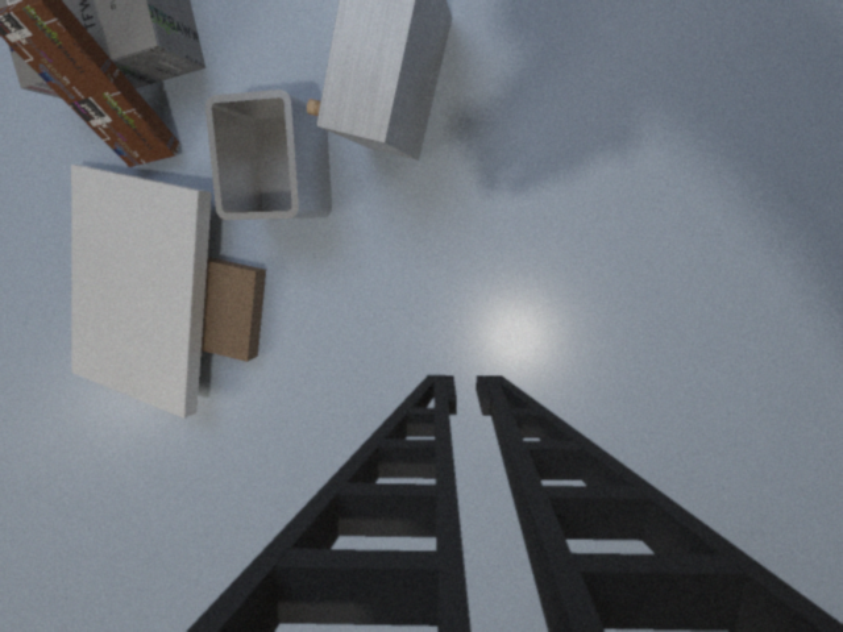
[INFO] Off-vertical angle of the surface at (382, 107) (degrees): 90
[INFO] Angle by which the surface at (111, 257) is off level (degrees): 9
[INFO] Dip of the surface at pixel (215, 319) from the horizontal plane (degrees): 0
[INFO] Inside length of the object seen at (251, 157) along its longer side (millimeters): 65
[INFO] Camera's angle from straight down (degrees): 17
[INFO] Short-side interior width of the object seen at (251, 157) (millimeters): 48
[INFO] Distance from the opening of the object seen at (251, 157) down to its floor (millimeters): 49
